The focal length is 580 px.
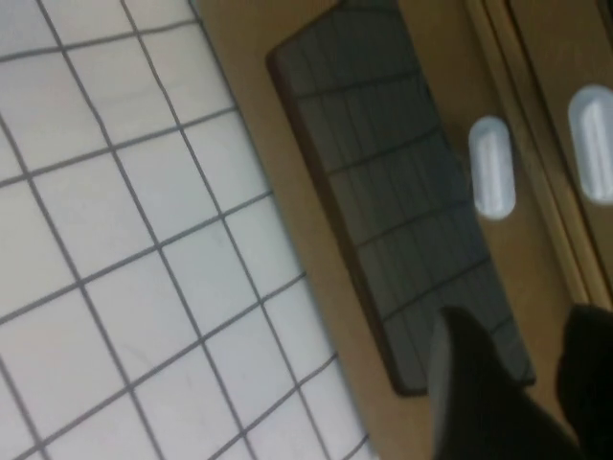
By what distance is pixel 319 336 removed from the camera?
32.8 cm

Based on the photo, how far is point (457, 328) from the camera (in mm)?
97

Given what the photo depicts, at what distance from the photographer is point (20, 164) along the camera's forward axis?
0.810 ft

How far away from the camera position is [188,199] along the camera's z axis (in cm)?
29.4

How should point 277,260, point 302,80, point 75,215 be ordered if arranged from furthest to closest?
point 277,260
point 302,80
point 75,215

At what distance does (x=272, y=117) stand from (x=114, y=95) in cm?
7.9

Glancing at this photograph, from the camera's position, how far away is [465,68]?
230 mm

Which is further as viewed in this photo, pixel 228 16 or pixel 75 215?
pixel 228 16

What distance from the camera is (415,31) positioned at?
0.779 feet

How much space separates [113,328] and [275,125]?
13.0cm

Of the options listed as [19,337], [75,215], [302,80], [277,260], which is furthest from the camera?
[277,260]

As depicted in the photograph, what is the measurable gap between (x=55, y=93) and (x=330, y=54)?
0.13 meters

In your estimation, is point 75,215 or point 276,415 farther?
point 276,415

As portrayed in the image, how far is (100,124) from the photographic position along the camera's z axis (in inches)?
10.78

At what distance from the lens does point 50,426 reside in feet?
0.76

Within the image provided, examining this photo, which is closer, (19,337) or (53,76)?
(19,337)

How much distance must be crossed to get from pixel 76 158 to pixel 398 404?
20.2 cm

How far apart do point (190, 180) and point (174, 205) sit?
1.7 cm

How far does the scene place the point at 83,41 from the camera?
0.28m

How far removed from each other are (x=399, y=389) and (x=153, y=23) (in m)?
0.23

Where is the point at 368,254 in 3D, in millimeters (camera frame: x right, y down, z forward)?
(36, 9, 298)

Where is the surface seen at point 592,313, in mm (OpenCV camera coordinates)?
(54, 14, 107)

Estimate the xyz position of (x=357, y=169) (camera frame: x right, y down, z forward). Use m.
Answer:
(0.029, -0.034, 0.289)
